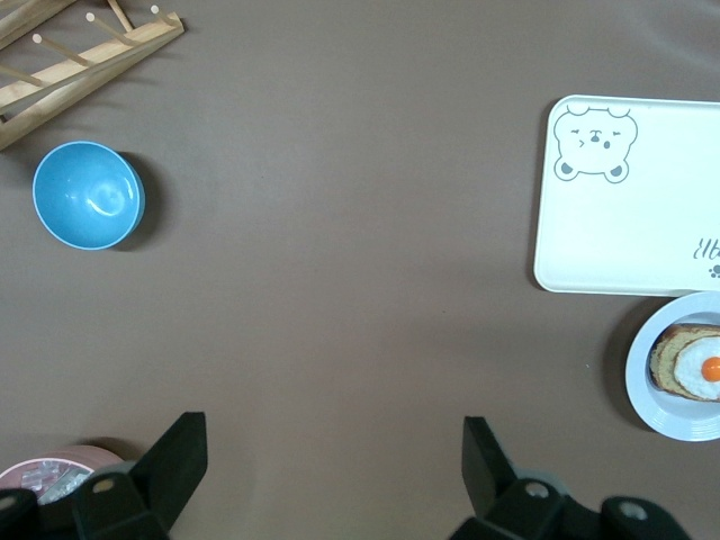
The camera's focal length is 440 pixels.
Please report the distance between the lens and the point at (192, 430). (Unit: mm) 140
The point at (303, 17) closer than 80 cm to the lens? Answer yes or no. Yes.
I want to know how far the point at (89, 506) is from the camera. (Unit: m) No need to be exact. 0.10
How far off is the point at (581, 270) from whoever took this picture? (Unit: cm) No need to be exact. 62
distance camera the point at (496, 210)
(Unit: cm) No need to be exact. 61
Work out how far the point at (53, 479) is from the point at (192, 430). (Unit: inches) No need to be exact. 25
